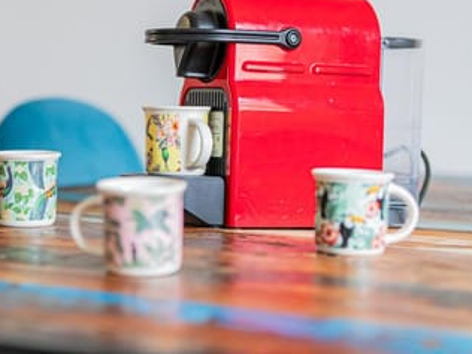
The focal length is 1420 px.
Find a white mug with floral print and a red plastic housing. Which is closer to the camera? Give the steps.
White mug with floral print: pixel (136, 224), depth: about 105.9 cm
Red plastic housing: pixel (295, 102), depth: about 134.5 cm
Depths: 105.9 < 134.5
Answer: white mug with floral print
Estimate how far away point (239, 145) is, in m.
1.321
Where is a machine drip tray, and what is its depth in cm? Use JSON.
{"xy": [202, 199], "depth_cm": 131.5}
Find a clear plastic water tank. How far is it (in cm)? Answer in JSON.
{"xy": [404, 118], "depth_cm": 165.0}
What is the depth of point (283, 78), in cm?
135.0
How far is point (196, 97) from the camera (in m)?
1.402
